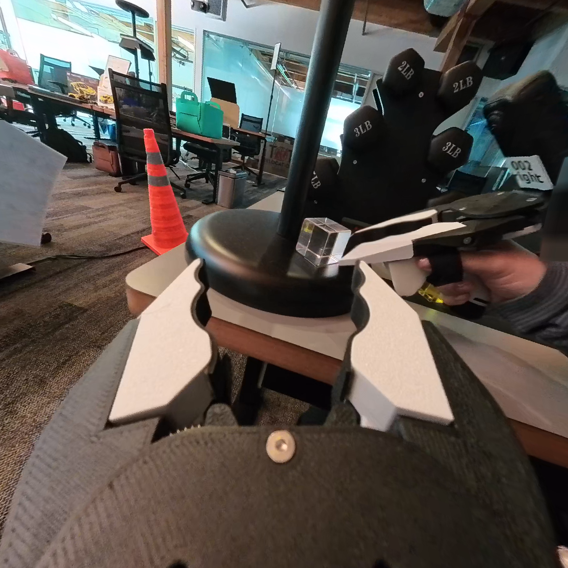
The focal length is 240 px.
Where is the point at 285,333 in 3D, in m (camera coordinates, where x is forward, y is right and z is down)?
(0.205, 0.001, 0.043)

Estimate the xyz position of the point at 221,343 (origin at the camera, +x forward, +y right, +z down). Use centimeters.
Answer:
(21.4, -5.6, 5.4)

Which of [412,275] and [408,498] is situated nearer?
[408,498]

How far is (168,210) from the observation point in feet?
4.948

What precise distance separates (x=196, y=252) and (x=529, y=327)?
1.078 feet

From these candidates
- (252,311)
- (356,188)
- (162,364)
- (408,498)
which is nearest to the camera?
(408,498)

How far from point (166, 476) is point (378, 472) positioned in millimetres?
41

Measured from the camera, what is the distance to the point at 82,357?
87.3 centimetres

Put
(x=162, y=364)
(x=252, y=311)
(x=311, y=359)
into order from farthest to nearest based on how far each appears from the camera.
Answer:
(x=252, y=311) → (x=311, y=359) → (x=162, y=364)

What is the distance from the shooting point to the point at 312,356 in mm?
199

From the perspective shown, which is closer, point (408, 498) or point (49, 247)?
point (408, 498)

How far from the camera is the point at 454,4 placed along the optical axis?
2.841 meters

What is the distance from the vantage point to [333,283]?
240 mm

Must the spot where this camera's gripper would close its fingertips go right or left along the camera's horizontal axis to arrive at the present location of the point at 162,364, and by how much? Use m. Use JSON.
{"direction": "left", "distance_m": 0.037}

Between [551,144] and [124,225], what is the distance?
2.238 meters

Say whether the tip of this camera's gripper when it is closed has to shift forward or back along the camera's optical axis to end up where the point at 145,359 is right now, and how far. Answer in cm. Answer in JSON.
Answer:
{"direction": "back", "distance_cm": 7.9}

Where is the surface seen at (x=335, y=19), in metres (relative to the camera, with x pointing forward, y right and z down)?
(0.205, 0.044, -0.227)

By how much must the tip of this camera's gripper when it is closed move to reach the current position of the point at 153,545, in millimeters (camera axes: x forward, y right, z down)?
(-114, -21, 57)

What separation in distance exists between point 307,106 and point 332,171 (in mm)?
214

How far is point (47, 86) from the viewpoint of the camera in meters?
3.251

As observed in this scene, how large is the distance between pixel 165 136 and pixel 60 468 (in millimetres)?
2870

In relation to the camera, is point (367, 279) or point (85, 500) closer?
point (85, 500)

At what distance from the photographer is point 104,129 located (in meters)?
3.761

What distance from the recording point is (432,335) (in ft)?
0.270

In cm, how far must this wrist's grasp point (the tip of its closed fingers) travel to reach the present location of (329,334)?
9.9

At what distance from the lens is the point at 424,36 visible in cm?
430.5

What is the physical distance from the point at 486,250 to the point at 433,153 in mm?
279
